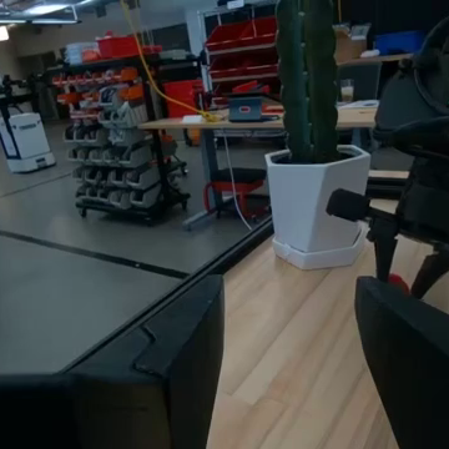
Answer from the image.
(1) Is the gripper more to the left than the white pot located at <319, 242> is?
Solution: yes
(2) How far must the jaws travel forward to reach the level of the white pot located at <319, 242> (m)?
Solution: That'd be 0.389 metres.
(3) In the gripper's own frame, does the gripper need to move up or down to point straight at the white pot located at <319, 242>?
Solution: Move down.
